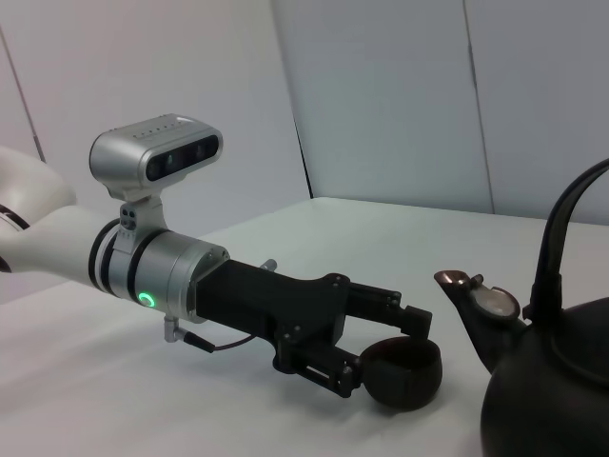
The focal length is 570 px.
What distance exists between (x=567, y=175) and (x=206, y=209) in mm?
533

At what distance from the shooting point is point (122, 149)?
0.356m

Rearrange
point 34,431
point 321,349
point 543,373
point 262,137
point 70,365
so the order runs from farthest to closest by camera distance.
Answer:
point 262,137, point 70,365, point 34,431, point 321,349, point 543,373

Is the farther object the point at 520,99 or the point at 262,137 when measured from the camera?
the point at 262,137

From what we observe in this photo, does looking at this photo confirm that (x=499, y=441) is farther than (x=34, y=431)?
No

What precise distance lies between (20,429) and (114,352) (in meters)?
0.115

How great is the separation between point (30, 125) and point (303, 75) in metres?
0.416

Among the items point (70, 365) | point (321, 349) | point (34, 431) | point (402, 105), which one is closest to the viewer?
point (321, 349)

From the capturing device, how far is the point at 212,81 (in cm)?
90.2

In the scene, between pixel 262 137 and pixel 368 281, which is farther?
pixel 262 137

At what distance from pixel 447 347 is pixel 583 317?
0.623 ft

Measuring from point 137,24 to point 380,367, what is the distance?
67.1 cm

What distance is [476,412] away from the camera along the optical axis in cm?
33.7

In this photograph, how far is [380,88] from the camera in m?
0.813

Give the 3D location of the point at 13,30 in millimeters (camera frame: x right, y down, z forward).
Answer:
(-377, -253, 738)

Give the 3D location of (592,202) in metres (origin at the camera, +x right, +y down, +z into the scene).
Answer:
(0.295, -0.029, 0.609)

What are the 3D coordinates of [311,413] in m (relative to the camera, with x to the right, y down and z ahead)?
(0.001, 0.118, 0.371)

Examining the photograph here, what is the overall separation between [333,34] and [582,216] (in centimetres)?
44.2

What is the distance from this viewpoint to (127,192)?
0.371 meters

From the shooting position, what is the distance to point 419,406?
34.9 cm

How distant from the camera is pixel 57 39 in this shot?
2.523ft

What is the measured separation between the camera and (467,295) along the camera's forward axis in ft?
0.909

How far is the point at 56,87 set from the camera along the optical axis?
2.542 feet
